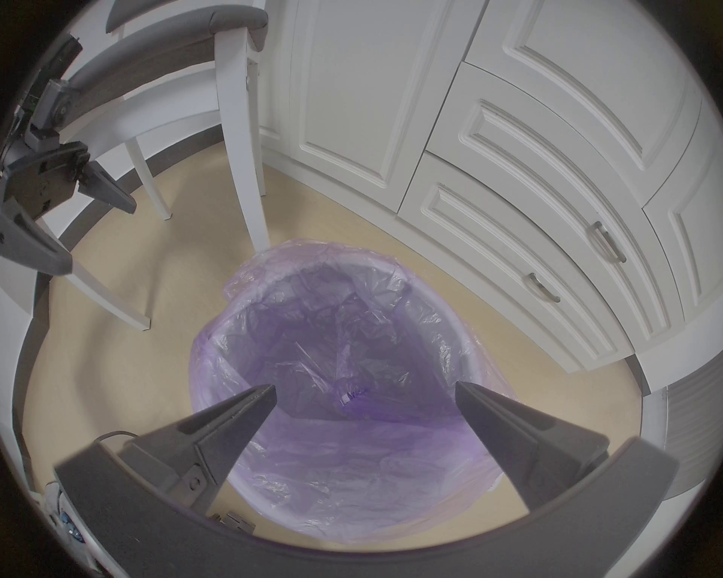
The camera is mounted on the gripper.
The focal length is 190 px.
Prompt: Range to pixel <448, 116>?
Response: That's 25.6 cm.

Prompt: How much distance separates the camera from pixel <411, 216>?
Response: About 46.2 cm from the camera.

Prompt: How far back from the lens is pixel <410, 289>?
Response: Depth: 18.9 cm.

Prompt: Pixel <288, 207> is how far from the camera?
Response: I'd estimate 54.1 cm.

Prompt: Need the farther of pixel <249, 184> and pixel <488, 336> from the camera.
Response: I'd go with pixel <488, 336>.

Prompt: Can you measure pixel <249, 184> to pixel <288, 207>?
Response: Roughly 39.6 cm.

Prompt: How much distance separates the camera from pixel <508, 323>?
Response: Somewhere near 49.0 cm.

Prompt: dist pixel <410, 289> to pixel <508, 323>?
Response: Estimated: 50.0 cm.

